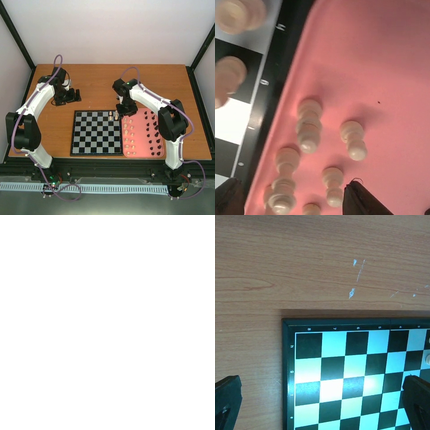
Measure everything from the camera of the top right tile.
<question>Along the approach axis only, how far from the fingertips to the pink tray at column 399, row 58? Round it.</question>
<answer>0.06 metres</answer>
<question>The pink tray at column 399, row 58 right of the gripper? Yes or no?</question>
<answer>yes</answer>
